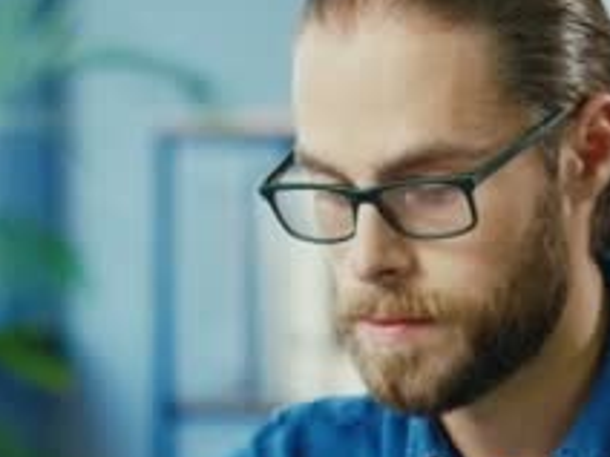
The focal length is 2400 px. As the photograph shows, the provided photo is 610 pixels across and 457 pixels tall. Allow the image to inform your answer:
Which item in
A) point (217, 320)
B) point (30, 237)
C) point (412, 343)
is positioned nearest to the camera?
point (412, 343)

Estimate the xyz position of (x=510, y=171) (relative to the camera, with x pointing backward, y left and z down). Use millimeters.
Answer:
(-1327, -114, -32)

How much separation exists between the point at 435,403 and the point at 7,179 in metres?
2.66

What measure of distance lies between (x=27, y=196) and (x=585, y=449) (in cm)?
270

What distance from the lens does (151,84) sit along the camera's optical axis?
13.1ft

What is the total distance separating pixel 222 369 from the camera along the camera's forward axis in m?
3.77

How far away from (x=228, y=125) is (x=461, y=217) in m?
2.31

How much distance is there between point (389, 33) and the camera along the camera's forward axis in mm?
1307

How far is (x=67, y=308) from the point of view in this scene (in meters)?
4.03

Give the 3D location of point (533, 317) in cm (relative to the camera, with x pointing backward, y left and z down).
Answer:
(-134, -13, 5)

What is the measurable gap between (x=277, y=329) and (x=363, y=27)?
2.29 m

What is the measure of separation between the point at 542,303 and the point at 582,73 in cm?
14

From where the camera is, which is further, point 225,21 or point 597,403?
point 225,21

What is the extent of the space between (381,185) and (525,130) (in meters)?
0.10

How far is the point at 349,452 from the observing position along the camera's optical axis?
1452mm

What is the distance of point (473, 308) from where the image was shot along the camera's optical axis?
51.3 inches

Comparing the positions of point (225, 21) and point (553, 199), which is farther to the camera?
point (225, 21)

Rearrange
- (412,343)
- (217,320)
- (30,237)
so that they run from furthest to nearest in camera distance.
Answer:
(217,320), (30,237), (412,343)

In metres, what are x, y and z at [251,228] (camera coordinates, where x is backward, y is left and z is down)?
(-3.64, 0.08, 0.00)

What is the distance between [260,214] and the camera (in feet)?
11.9

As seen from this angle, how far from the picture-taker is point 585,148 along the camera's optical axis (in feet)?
4.64

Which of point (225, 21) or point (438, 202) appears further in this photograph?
point (225, 21)

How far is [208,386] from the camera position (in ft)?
12.4
